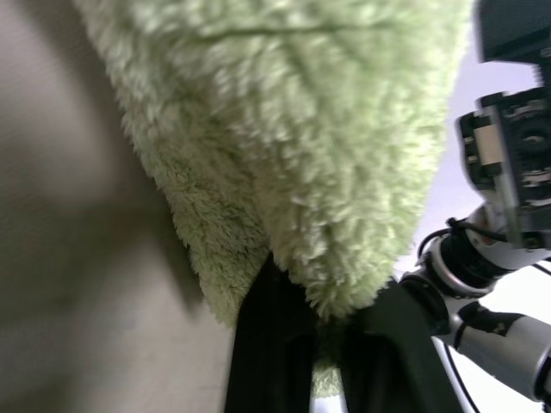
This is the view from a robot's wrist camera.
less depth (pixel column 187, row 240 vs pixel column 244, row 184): Pixel column 244, row 184
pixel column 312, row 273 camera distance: 2.4 inches
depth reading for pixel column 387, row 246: 2.4 inches
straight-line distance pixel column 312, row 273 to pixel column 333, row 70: 1.4 inches
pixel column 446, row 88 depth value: 2.5 inches
